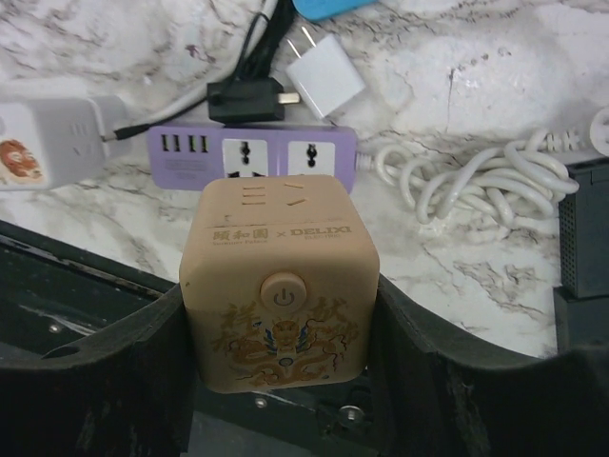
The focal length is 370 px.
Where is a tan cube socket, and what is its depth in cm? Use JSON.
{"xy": [279, 276], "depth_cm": 10.2}
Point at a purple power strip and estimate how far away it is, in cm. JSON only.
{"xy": [252, 154], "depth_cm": 27.5}
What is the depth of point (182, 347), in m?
0.106
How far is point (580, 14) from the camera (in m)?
0.241
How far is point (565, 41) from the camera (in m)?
0.247
